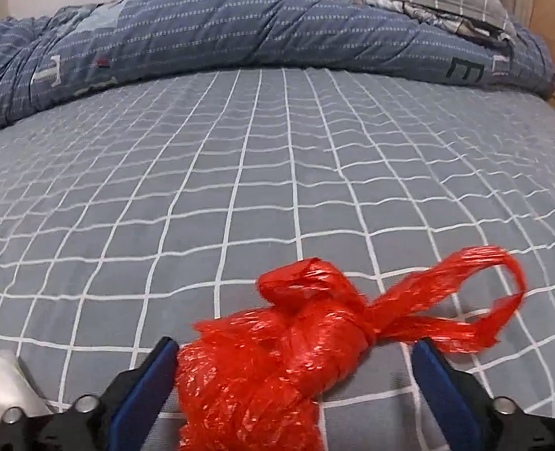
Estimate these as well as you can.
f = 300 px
### How far back from the lens is the spot at pixel <256, 326> in inches?
Approx. 4.7 in

### Tell me if the spot at pixel <313, 413> is beyond 7.6 in from the camera.
No

### Between the spot at pixel <477, 360> and the spot at pixel <212, 268>, what's the distance in inches?
Approx. 6.7 in

### How far back from the lens is the spot at pixel <141, 113> in inches?
Approx. 18.1 in

### Distance from camera to the spot at pixel <212, 268> minus distance to the spot at pixel <477, 360>: what is it in inches?
Approx. 2.1 in

### which is nearer, the spot at pixel <102, 284> or the spot at pixel <389, 137>
The spot at pixel <102, 284>

